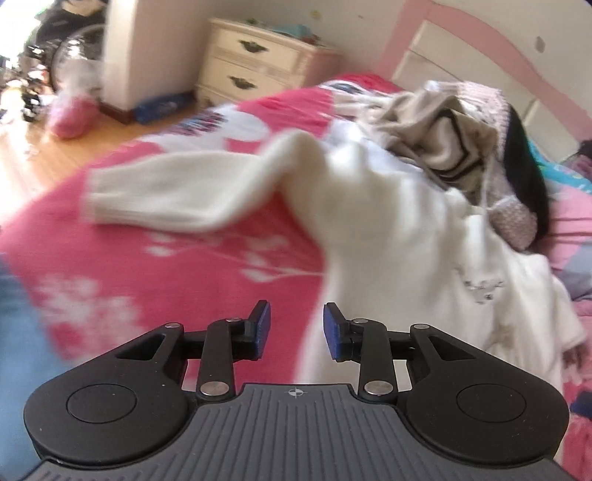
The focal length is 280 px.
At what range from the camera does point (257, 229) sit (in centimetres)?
26.2

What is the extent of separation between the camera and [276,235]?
0.871 feet

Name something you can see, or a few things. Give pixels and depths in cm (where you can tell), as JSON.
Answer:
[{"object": "blue cloth", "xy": [18, 333]}, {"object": "wood floor", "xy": [44, 147]}, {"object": "cream-white sweater", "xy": [389, 229], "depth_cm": 30.4}, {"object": "white dresser", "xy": [258, 62], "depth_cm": 98.1}, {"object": "red floral bedspread", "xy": [129, 266], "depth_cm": 19.0}]

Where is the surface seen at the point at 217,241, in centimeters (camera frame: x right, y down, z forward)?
(-7.0, -0.2, 23.7)

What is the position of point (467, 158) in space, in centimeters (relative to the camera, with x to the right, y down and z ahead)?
(32.2, -16.1, 43.2)

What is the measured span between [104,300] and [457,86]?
811 mm

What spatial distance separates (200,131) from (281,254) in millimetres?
217

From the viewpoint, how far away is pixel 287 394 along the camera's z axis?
0.06m

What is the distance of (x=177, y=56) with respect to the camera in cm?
103.5

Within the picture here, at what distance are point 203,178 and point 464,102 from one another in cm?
53.0

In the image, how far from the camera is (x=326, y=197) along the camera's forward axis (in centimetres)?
29.0

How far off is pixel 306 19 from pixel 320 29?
0.331ft

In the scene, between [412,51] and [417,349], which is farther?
[412,51]

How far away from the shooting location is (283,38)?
0.88 m

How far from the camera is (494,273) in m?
0.35

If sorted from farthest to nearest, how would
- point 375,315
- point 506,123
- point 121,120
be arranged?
point 121,120 > point 506,123 > point 375,315

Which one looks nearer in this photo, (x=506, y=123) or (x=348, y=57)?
(x=506, y=123)

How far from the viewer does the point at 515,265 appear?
0.38m
